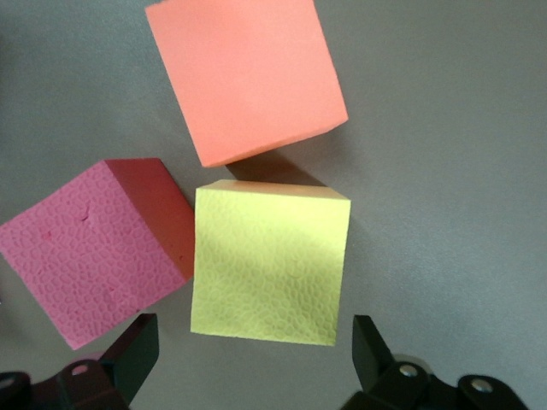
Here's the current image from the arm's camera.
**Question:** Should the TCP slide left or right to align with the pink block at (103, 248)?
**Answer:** left

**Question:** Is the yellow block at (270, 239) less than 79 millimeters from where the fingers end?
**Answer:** Yes

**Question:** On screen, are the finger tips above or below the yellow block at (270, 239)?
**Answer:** Below

